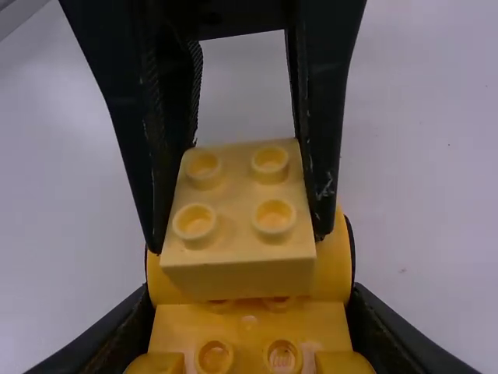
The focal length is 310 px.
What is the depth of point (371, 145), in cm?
15.0
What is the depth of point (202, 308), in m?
0.083
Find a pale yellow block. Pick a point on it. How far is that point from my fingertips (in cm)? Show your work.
Where the fingertips would meet: pixel (252, 302), depth: about 9.5 cm
Pale yellow block: pixel (240, 222), depth: about 6.7 cm
Forward = object depth - fingertip depth = 6.7 - 9.5 = -2.8 cm
Right of the fingertips: about -0.3 cm
Down from the fingertips: about -2.8 cm
Total distance = sqrt(forward^2 + right^2 + down^2) = sqrt((-2.8)^2 + (-0.3)^2 + (-2.8)^2) = 4.0 cm
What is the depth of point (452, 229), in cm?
11.8
